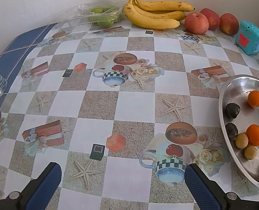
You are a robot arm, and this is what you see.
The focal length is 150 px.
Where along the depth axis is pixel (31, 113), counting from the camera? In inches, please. 11 inches
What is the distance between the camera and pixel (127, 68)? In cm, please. 31 centimetres
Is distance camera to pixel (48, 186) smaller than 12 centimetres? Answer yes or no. Yes
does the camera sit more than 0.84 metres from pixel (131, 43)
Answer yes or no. No
